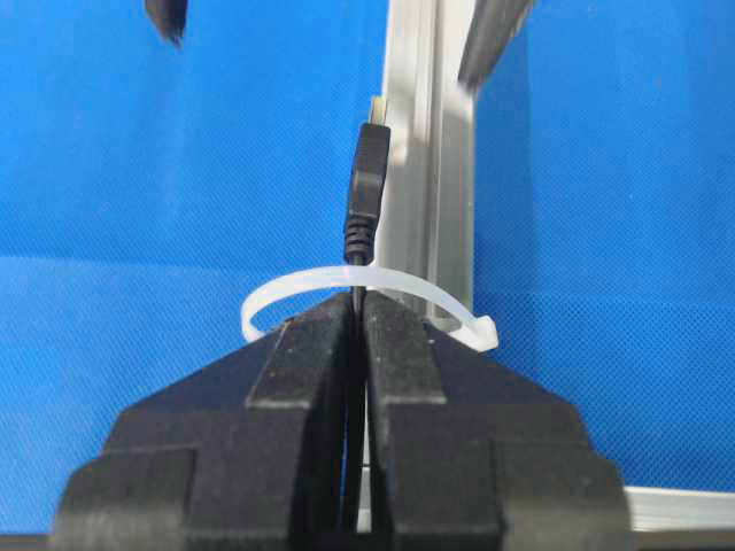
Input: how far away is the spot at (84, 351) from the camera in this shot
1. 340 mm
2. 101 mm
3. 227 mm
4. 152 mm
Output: 3
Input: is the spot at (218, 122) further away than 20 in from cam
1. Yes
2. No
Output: 2
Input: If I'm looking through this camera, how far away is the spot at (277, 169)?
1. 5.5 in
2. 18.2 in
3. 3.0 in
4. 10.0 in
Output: 4
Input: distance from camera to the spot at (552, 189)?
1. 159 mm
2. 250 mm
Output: 2
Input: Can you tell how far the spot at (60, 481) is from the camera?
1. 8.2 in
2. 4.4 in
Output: 1
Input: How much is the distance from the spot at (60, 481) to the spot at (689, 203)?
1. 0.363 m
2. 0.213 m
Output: 2
